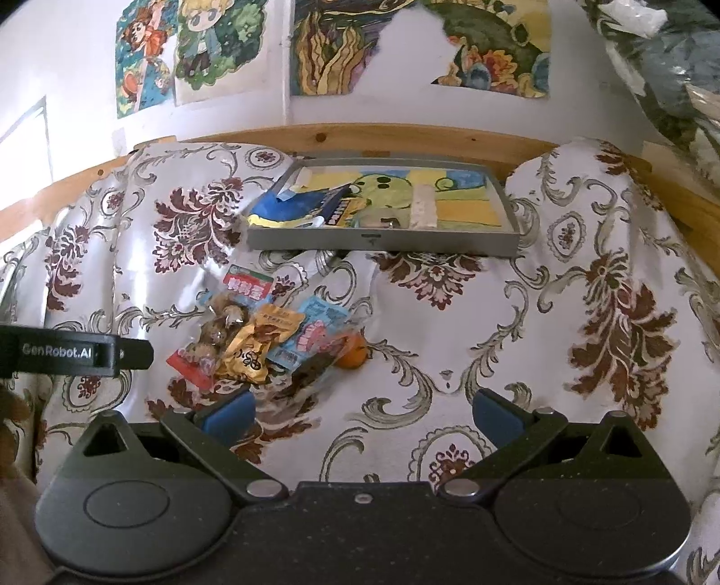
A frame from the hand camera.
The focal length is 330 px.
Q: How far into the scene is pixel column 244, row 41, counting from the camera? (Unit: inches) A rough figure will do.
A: Roughly 21 inches
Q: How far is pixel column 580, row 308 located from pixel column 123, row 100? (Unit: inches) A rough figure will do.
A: Roughly 44 inches
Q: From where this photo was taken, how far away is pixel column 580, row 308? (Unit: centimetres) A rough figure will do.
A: Roughly 28 centimetres
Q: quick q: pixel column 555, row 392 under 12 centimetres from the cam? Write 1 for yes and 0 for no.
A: 0
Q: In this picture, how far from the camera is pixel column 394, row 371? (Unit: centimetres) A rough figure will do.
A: Roughly 32 centimetres
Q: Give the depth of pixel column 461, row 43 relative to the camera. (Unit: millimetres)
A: Roughly 481 millimetres
